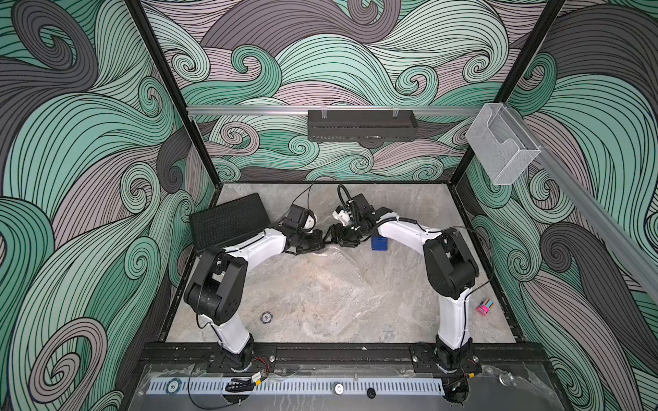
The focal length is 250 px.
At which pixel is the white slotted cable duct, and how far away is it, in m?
(154, 386), 0.706 m
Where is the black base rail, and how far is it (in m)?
(207, 355), 0.747 m
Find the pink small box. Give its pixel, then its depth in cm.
(483, 308), 82.1 cm
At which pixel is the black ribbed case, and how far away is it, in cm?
(211, 228), 99.6 cm
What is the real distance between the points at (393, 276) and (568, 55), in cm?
84.0
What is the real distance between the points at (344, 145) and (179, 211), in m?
0.731
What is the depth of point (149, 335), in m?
0.797
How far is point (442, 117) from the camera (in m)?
1.016
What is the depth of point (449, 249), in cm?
57.9
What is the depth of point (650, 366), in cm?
52.1
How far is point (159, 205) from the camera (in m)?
0.858
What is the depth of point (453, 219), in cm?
110.2
